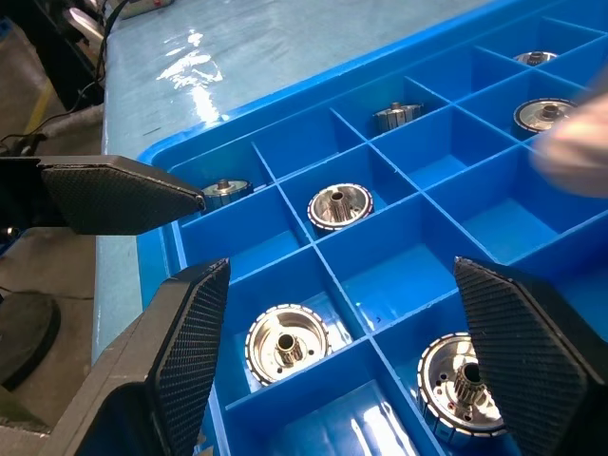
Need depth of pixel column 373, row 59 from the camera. Around 23.7 cm
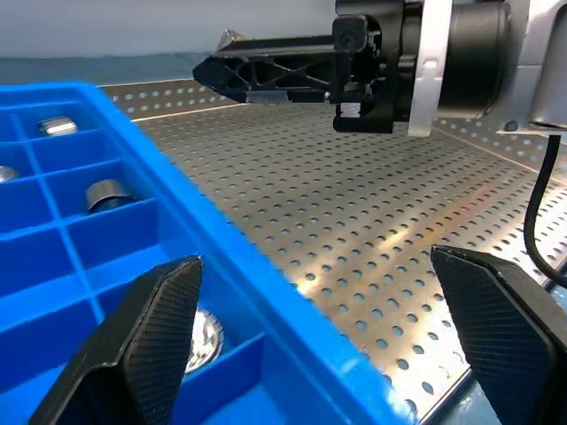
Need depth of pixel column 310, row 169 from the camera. Around 35.6 cm
